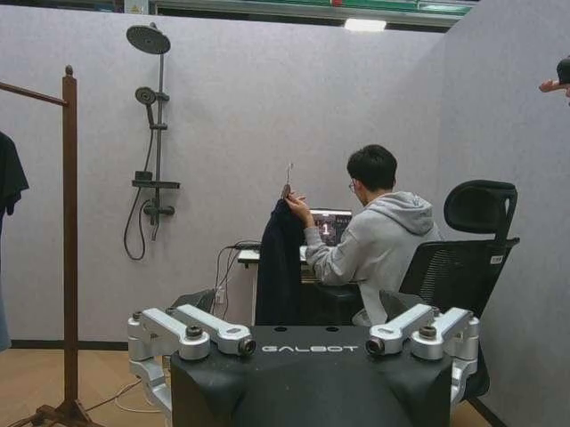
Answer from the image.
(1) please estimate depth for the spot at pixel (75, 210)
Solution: 143.9 cm
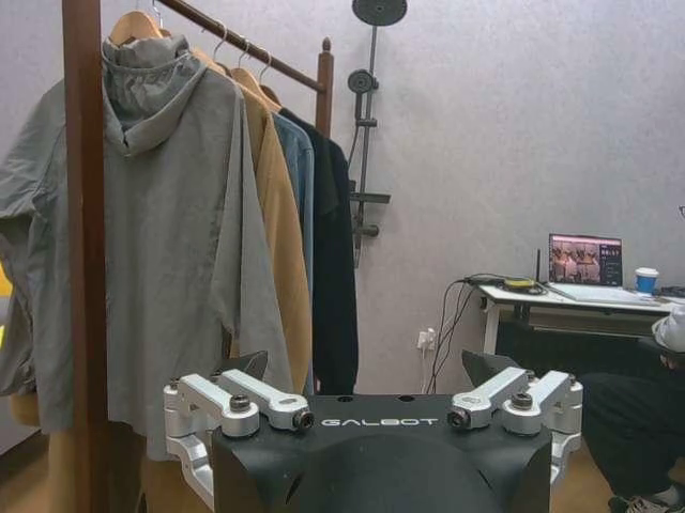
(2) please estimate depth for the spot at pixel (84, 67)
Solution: 63.7 cm
